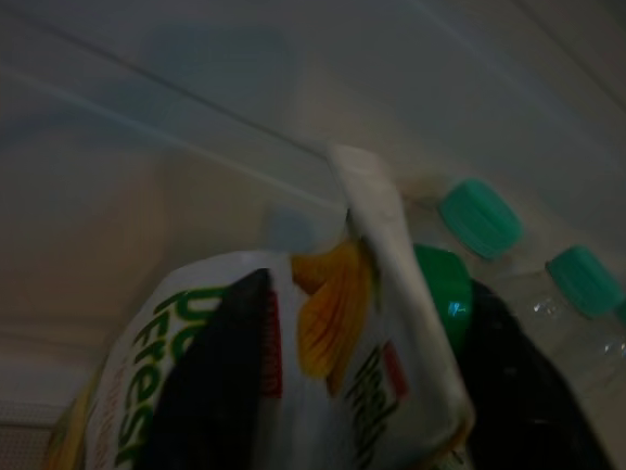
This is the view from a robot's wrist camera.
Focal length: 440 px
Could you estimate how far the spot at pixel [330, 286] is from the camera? 9.8 cm
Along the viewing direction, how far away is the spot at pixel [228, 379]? 7.5 cm
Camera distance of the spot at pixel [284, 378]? 9.5 cm
